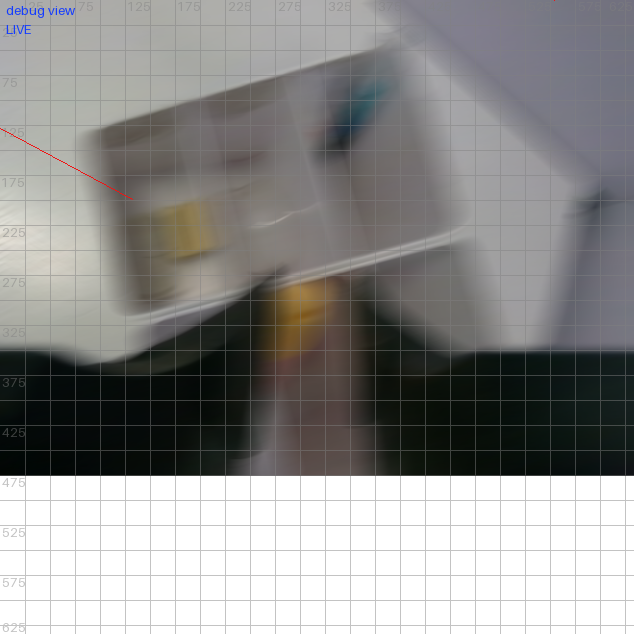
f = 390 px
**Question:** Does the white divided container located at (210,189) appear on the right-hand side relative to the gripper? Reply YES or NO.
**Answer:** NO

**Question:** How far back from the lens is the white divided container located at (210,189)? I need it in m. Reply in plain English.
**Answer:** 0.180 m, roughly.

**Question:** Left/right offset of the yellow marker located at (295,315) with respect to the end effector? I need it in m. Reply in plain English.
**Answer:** It comes to 0.008 m to the left.

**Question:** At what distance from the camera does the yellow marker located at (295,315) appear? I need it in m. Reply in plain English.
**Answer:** Estimated at 0.175 m.

